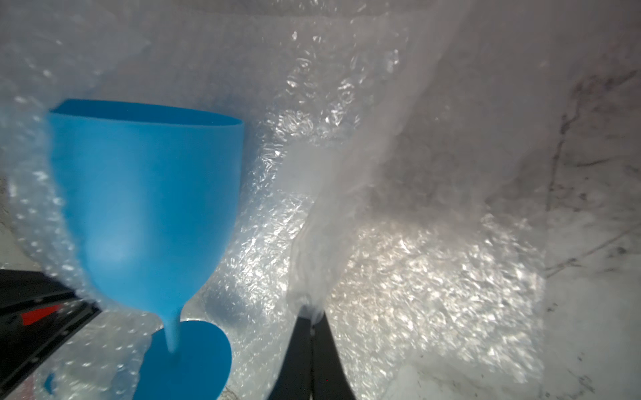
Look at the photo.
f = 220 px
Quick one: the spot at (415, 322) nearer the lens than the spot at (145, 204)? no
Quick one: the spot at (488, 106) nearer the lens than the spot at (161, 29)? yes
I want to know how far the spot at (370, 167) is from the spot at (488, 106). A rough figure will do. 6 centimetres
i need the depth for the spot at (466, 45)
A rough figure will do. 10 centimetres
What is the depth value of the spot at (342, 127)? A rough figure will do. 12 centimetres
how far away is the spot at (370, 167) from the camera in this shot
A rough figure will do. 12 centimetres
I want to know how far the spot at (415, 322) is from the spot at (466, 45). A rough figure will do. 14 centimetres
